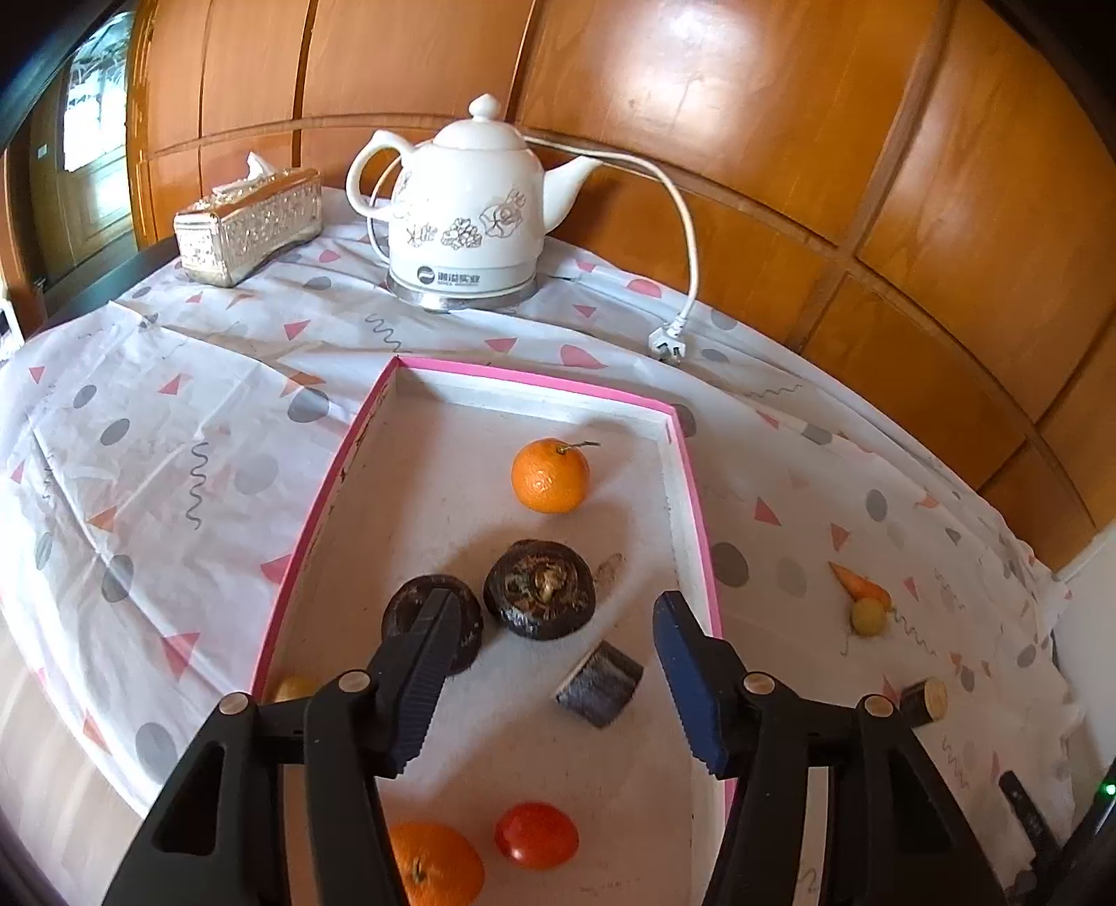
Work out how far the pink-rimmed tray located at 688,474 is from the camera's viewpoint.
I'd say 23.5 cm.

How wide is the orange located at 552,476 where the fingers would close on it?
4.0 cm, roughly.

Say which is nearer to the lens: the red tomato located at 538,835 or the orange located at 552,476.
The red tomato is in front.

